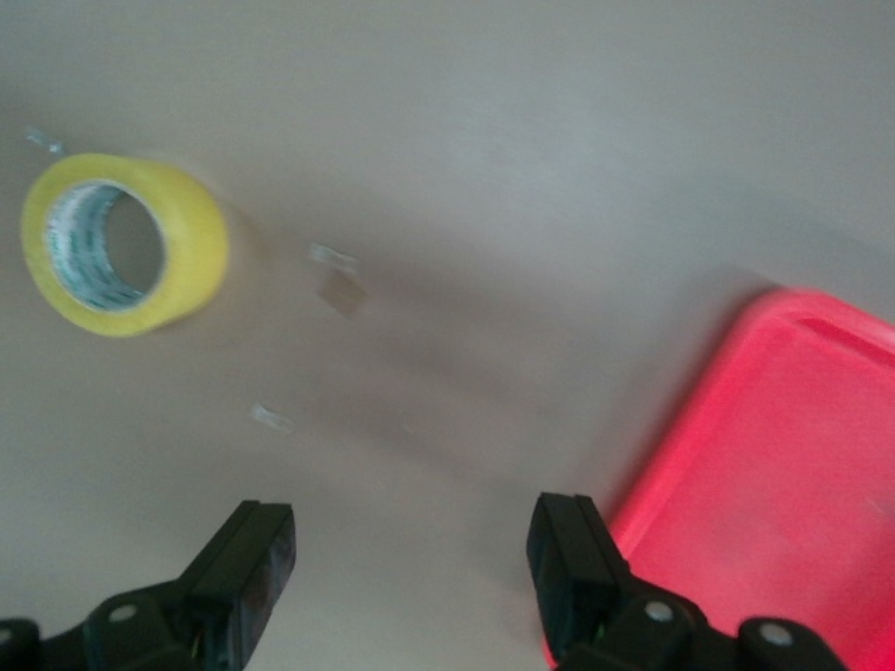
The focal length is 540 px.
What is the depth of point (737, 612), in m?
0.41
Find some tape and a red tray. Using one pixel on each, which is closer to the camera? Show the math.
Tape: pixel (70, 201), depth ≈ 33.5 cm
Red tray: pixel (760, 510), depth ≈ 39.0 cm
Compare the depths: 33.5 < 39.0
Answer: tape
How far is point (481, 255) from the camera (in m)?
0.36
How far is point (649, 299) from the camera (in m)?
0.36
